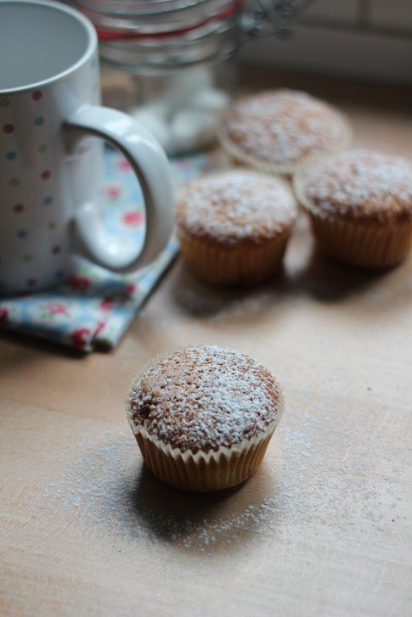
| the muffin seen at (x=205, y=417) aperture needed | 6.5 centimeters |
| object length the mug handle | 7.6 centimeters |
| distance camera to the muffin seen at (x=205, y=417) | 50.2 centimeters |
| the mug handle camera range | 55.5 centimeters |
